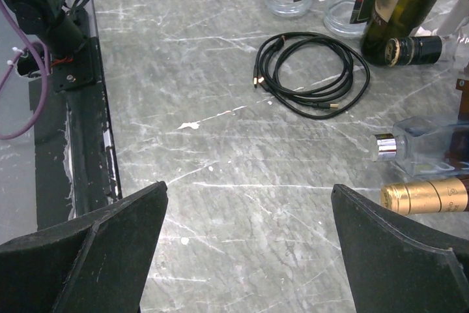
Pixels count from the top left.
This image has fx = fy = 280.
If a curtain were drawn across the photo starting from the right edge, would the cap located at (382, 140) be hidden before the centre is? yes
If this photo were printed as a transparency, would the wine bottle located at (398, 14) appear on the left or right when viewed face-up? right
